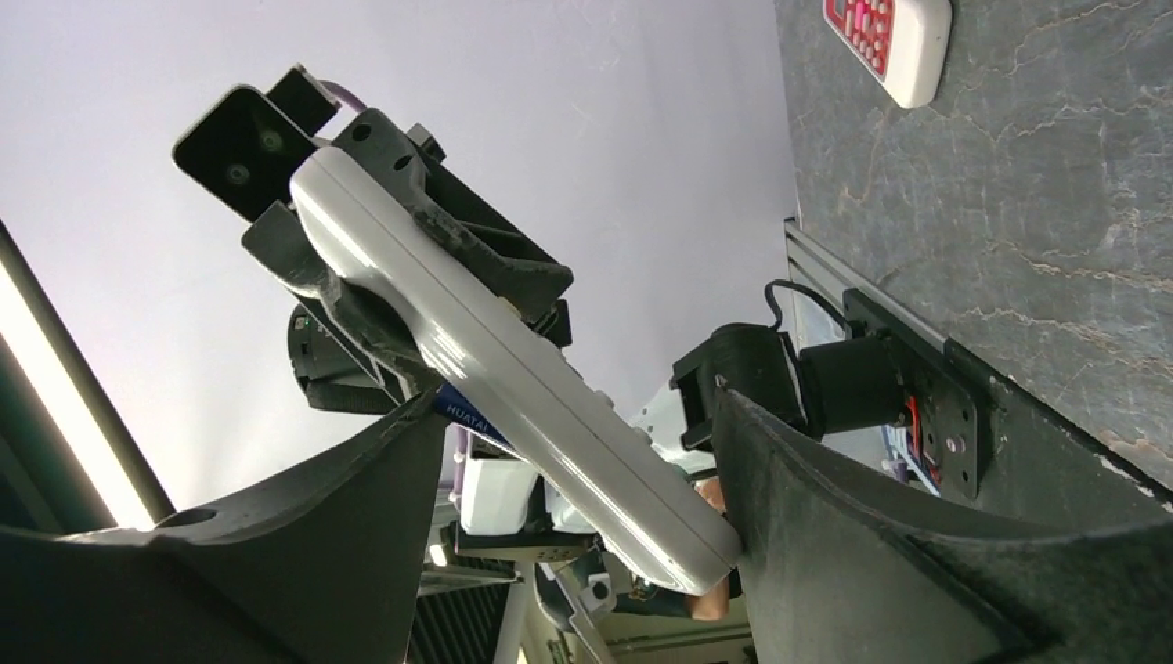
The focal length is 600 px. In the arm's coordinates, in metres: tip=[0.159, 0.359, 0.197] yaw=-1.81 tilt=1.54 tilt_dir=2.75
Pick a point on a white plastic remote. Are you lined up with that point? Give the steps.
White plastic remote: pixel (670, 536)
Going straight down, the gripper lands: right of the image
Offset right in the image ≈ -0.002 m
Offset up in the image ≈ 0.040 m
Image right, in the arm's axes = (cos(yaw), sin(yaw)) = (cos(-1.81), sin(-1.81)) = (-0.237, -0.972)
Image up, in the arm's axes = (-sin(yaw), cos(yaw)) = (0.972, -0.237)
Move = offset right × image right + offset up × image up = -0.002 × (-0.237, -0.972) + 0.040 × (0.972, -0.237) = (0.039, -0.008) m
Goal = tip + move = (0.159, 0.359) + (0.039, -0.008) = (0.198, 0.351) m
Length of the move = √(0.039² + (-0.008)²) = 0.040 m
Lined up (within 0.02 m)? 0.040 ≥ 0.02, so no
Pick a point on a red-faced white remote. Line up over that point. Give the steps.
Red-faced white remote: pixel (894, 31)
Going straight down, the gripper lands: right of the image
Offset right in the image ≈ 0.011 m, ignoring height (the point only appears left of the landing spot because of the viewpoint)
Offset up in the image ≈ -0.231 m
Image right, in the arm's axes = (cos(yaw), sin(yaw)) = (cos(-1.81), sin(-1.81)) = (-0.237, -0.972)
Image up, in the arm's axes = (-sin(yaw), cos(yaw)) = (0.972, -0.237)
Move = offset right × image right + offset up × image up = 0.011 × (-0.237, -0.972) + (-0.231) × (0.972, -0.237) = (-0.227, 0.044) m
Goal = tip + move = (0.159, 0.359) + (-0.227, 0.044) = (-0.068, 0.403) m
Length of the move = √((-0.227)² + 0.044²) = 0.231 m
Already lined up (within 0.02 m)? 0.231 ≥ 0.02, so no
